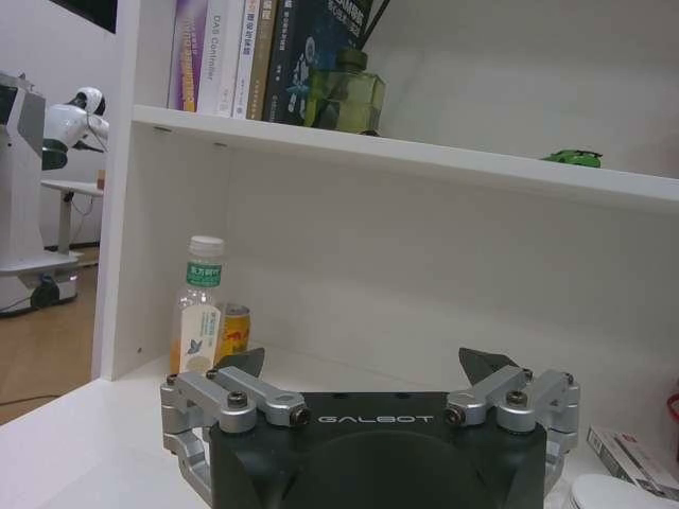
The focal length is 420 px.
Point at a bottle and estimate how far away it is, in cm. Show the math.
Location: (196, 323)
Edge pixels: (176, 303), (221, 307)
Size in the image = √((221 − 176)² + (307 − 303)²) = 45 px
Real size ≈ 5.2 cm
Depth = focal length × real size / size in the image = 420 × 5.2 / 45 = 48.5 cm
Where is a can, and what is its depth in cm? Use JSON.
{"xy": [237, 315], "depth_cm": 59.4}
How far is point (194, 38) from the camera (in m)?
0.509
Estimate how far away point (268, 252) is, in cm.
71.4
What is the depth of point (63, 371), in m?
1.924
